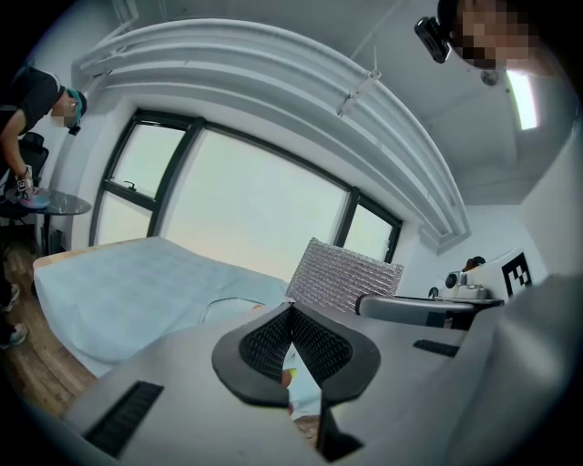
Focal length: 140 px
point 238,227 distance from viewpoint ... 116.4 cm
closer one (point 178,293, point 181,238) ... Point 178,293
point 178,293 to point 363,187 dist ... 160.6 cm
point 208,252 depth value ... 110.9 cm
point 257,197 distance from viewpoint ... 119.1 cm
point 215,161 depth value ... 107.6 cm
